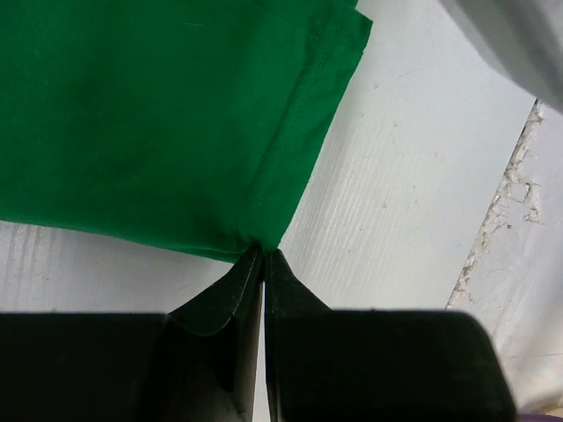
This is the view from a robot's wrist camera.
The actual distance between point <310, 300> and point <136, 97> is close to ten centimetres.
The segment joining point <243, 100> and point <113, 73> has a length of five centimetres.
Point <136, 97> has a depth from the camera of thirteen centimetres.
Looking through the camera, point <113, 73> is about thirteen centimetres away.
